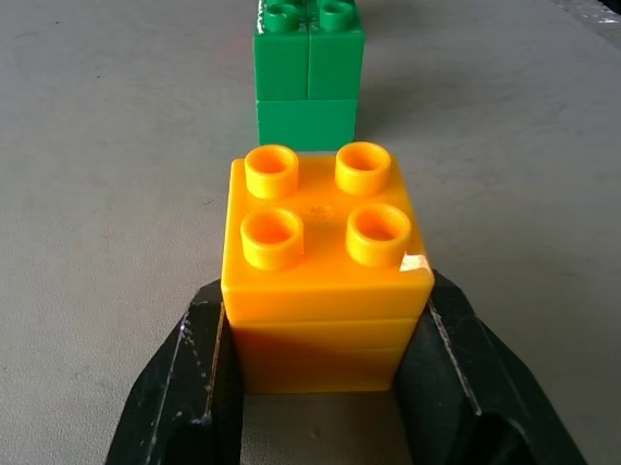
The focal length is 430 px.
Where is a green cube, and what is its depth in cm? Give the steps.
Pixel: (308, 125)
Endpoints: (258, 126), (355, 124)
Size in pixels = sqrt((355 - 258)^2 + (126 - 124)^2) = 97 px
Real size ≈ 3.0 cm
Distance = focal length * real size / size in pixels = 430 * 3.0 / 97 = 13.3 cm
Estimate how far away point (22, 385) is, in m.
0.089
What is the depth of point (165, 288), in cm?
10.2
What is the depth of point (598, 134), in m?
0.138
